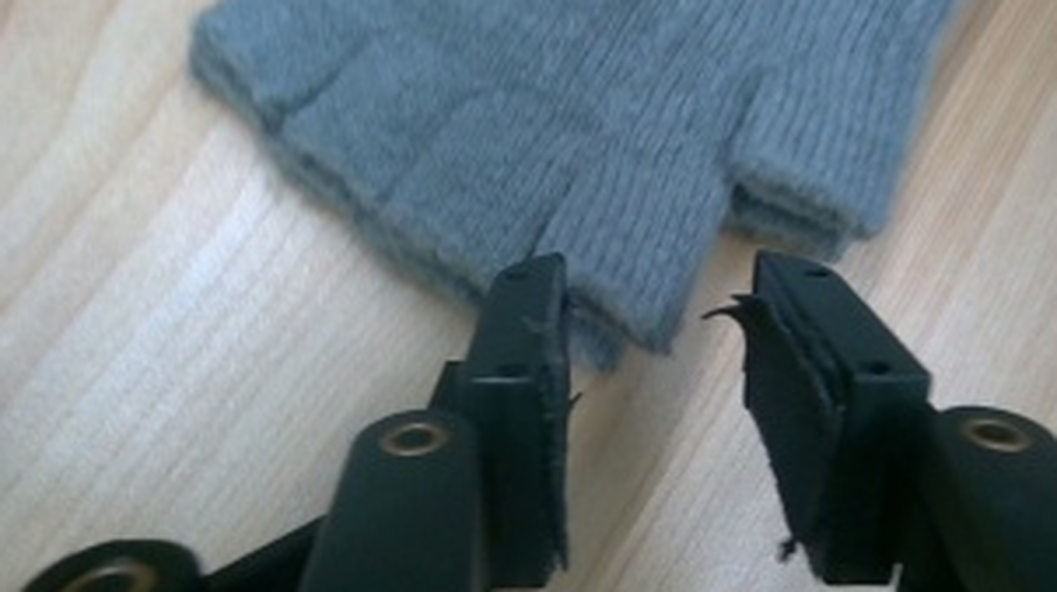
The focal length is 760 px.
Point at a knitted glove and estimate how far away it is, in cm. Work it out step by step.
Pixel: (530, 78)
Endpoints: (267, 138), (908, 138)
Size in the image = 908 − 267 = 641 px
True size ≈ 10.9 cm
Depth = focal length × true size ÷ size in the image = 760 × 10.9 ÷ 641 = 12.9 cm
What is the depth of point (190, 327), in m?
0.125
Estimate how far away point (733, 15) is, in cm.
13.8
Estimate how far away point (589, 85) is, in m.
0.135
